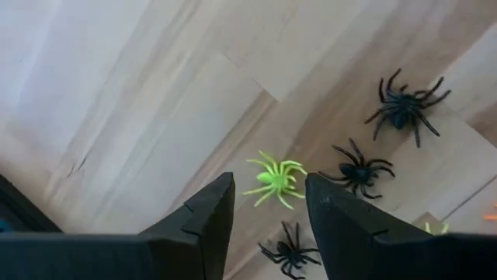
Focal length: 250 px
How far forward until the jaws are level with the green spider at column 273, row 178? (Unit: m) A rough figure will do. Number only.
0.02
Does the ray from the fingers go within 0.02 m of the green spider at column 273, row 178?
Yes
